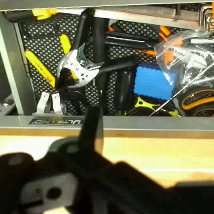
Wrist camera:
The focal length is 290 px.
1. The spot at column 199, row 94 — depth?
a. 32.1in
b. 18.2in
b. 18.2in
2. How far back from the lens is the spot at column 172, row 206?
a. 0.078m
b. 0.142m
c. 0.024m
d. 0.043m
a. 0.078m
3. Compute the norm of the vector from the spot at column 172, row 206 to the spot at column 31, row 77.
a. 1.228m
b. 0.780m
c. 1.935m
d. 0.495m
d. 0.495m
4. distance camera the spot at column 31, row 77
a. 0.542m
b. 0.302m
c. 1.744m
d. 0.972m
a. 0.542m
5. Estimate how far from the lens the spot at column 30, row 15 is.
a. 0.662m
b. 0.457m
b. 0.457m
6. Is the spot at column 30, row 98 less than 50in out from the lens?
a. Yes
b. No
a. Yes
